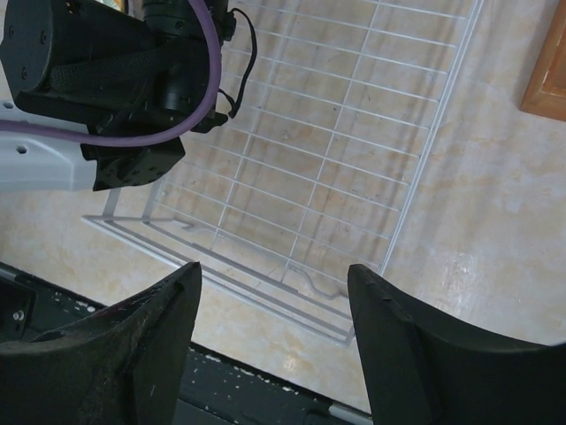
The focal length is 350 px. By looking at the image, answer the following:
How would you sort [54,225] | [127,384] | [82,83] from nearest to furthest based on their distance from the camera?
[127,384]
[82,83]
[54,225]

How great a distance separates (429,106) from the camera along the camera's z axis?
356 mm

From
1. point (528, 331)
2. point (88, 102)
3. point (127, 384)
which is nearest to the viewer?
point (127, 384)

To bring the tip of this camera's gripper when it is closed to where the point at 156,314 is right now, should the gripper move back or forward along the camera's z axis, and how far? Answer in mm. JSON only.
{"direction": "back", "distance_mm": 55}

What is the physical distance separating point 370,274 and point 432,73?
12.37 inches

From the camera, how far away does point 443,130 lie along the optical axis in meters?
0.351

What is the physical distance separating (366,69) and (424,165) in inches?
4.82

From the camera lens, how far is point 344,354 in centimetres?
36.9

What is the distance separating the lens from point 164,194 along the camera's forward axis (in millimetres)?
442

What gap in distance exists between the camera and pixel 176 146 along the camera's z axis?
275 mm

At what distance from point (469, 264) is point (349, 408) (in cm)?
19.5

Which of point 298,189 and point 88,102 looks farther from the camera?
point 298,189

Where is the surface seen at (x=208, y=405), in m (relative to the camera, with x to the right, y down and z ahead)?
(-0.088, 0.224, 0.407)

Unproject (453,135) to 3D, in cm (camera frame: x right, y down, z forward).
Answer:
(17.2, -8.1, 34.9)

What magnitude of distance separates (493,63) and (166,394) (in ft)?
1.306

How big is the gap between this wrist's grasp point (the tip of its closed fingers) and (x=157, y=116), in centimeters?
15.0

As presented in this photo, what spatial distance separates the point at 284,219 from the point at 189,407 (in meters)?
0.253

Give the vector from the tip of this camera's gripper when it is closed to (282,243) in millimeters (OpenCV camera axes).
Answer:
(3, 12, 245)

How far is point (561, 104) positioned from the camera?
0.295m

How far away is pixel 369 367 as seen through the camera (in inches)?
4.45

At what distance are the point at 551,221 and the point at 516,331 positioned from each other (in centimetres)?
10.9

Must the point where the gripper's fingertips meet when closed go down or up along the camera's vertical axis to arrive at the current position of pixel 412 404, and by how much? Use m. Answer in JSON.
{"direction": "down", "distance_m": 0.022}

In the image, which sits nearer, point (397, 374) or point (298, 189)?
point (397, 374)

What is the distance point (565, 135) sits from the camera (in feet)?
1.053

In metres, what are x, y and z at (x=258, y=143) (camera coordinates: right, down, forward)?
(-0.029, -0.084, 0.408)

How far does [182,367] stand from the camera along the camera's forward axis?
12.1cm

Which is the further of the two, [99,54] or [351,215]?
[351,215]
